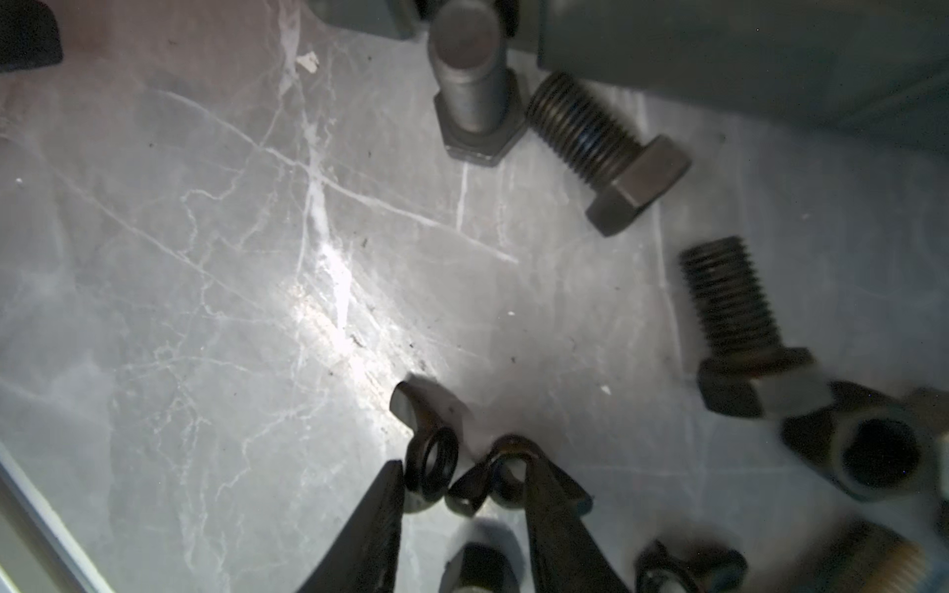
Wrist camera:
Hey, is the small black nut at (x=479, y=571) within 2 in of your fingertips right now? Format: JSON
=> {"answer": true}
